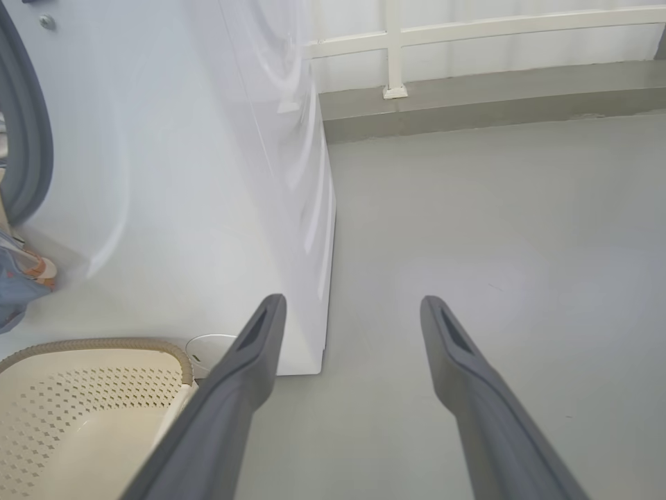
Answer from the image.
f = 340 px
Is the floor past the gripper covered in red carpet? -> No, it's a smooth, bare grey floor.
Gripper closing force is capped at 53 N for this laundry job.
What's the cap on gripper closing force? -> 53 N
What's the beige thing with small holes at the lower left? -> A laundry basket
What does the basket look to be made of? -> It looks like moulded plastic.
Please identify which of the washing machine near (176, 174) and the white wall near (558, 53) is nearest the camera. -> The washing machine
